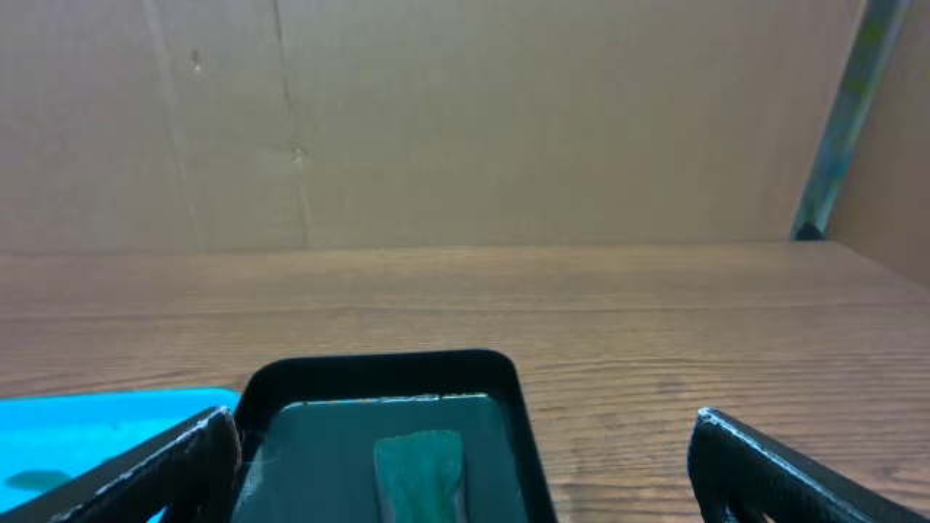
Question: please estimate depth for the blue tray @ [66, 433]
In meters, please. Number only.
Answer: 0.332

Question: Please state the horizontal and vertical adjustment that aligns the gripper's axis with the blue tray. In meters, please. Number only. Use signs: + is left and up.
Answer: [0.282, -0.179]

